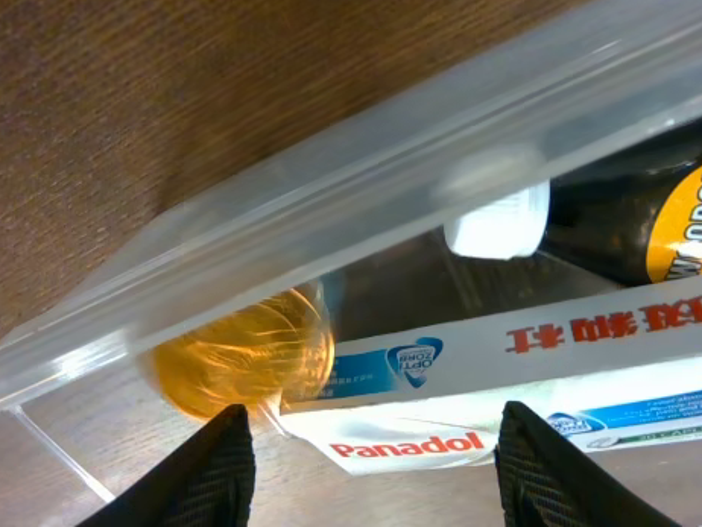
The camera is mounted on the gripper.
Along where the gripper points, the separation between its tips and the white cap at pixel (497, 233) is 4.5 centimetres.
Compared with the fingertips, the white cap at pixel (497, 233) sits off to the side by 3.1 centimetres to the right.
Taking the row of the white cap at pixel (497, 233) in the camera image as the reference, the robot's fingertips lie below it.
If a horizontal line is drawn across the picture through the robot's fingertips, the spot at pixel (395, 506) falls below it.
